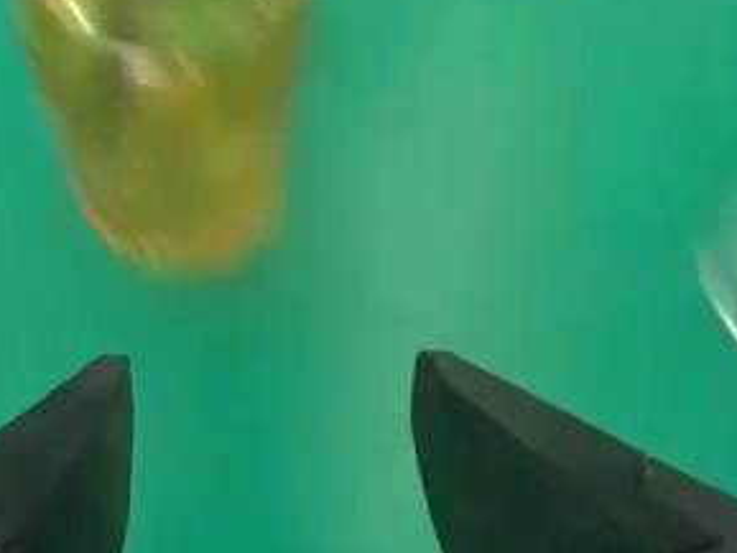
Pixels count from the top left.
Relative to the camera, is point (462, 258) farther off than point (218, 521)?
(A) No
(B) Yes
B
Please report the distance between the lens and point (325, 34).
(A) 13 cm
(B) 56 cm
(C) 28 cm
C
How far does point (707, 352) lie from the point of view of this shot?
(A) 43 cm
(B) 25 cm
B
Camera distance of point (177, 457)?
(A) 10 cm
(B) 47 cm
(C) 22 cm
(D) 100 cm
C
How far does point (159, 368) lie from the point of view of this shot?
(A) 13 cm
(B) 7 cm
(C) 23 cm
C
